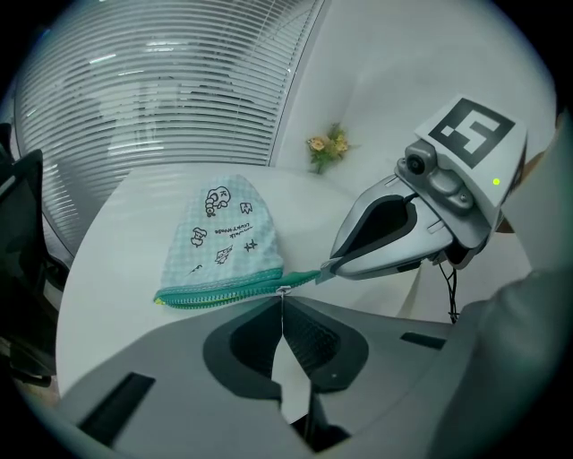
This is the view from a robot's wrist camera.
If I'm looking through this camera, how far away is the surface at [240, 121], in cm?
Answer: 39.0 cm
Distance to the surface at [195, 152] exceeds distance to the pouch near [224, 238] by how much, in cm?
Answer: 21.7 cm
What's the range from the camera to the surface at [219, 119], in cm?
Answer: 35.3 cm
